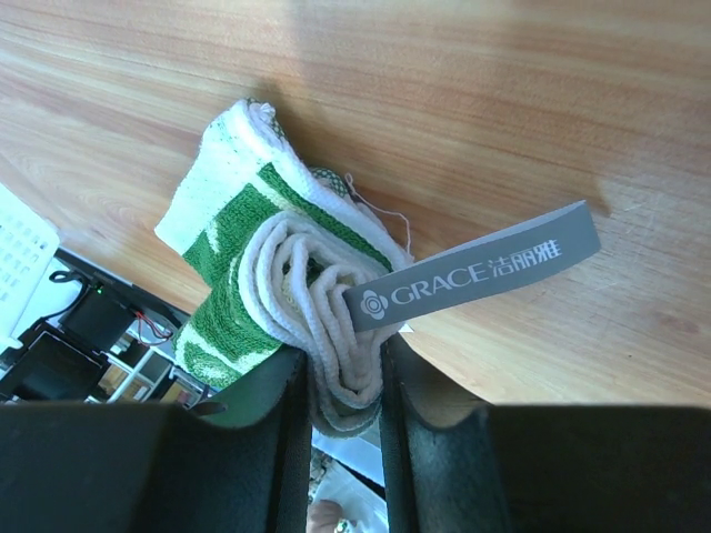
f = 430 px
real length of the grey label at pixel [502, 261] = 6 cm
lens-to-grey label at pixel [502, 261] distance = 9 cm
